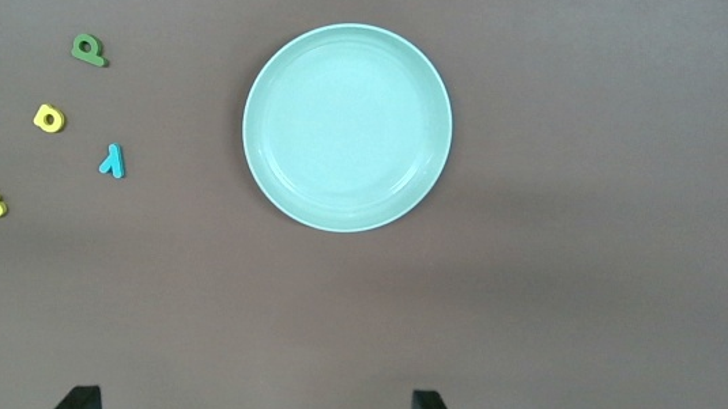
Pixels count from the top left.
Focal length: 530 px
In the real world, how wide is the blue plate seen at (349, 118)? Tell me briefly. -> Something like 19.6 cm.
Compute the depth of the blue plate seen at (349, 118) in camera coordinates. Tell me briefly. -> 51.8 cm from the camera.
